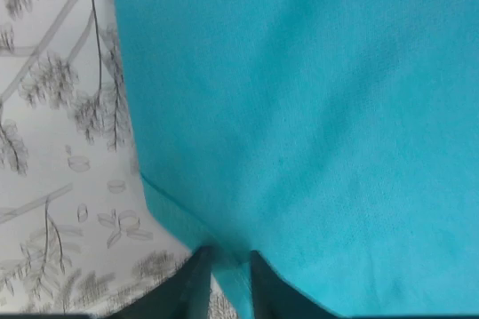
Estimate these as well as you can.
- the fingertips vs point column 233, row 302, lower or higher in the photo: higher
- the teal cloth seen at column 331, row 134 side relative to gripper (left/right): right
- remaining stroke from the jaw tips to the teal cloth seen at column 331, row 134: 24 millimeters
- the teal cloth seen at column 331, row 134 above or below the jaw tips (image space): above
